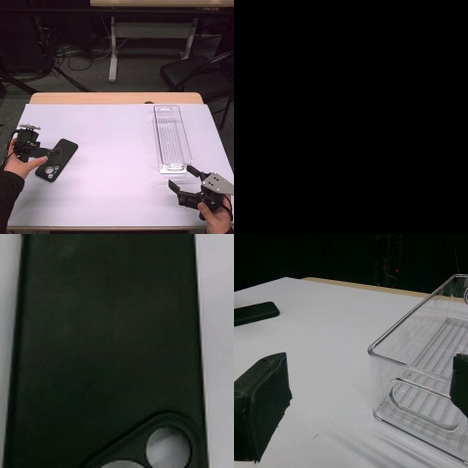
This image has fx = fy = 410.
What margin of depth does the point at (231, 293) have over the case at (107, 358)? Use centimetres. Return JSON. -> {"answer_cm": 2.8}
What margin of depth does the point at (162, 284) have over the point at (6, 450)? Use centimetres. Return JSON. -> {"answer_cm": 2.5}
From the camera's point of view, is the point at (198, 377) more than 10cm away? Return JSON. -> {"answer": true}
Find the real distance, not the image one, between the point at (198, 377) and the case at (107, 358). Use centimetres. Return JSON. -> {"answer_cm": 3.9}
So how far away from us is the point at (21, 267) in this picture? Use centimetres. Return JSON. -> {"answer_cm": 17.1}
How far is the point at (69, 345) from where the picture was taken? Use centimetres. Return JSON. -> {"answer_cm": 16.6}
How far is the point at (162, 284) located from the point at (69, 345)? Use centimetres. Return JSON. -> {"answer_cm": 4.9}
